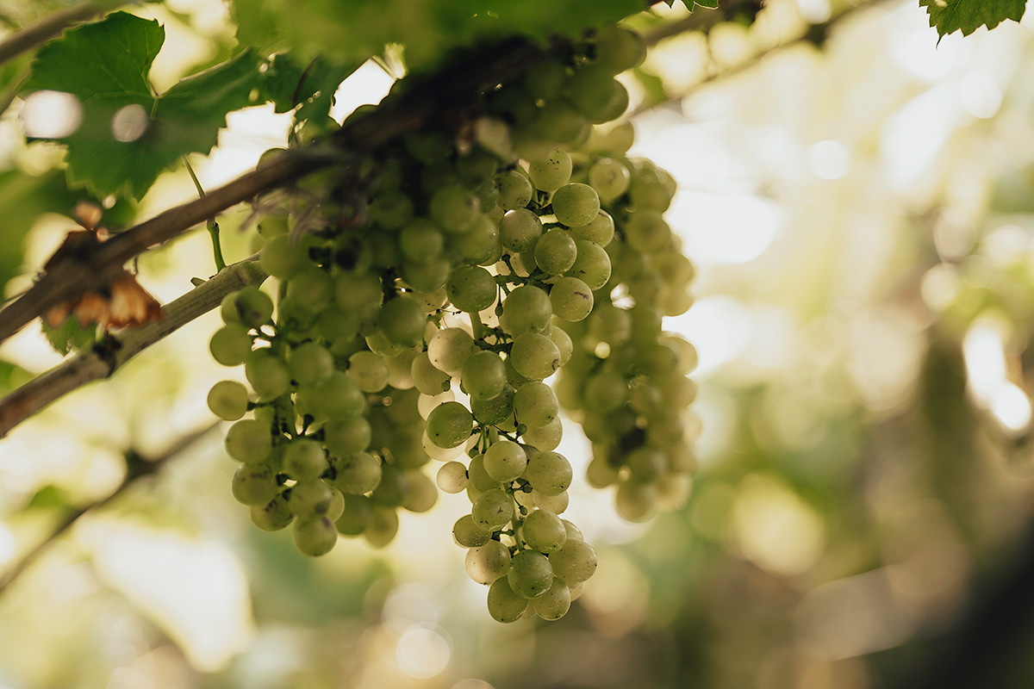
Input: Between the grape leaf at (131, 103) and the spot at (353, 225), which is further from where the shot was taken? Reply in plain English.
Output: Comparing how far the spot at (353, 225) and the grape leaf at (131, 103) are from the camera, the farther is the grape leaf at (131, 103).
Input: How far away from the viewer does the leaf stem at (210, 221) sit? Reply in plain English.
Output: Along the camera's viewing axis, the leaf stem at (210, 221) is 0.248 metres out.
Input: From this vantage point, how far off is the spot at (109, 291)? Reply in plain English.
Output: The camera is separated from the spot at (109, 291) by 0.243 metres.
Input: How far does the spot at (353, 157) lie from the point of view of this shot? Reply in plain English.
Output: The depth of the spot at (353, 157) is 0.227 metres.
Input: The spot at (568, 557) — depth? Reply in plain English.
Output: From the viewpoint of this photo, the spot at (568, 557) is 0.271 metres away.
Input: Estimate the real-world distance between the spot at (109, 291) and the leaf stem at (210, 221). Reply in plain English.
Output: A string stretched from the spot at (109, 291) to the leaf stem at (210, 221) would measure 0.034 metres.
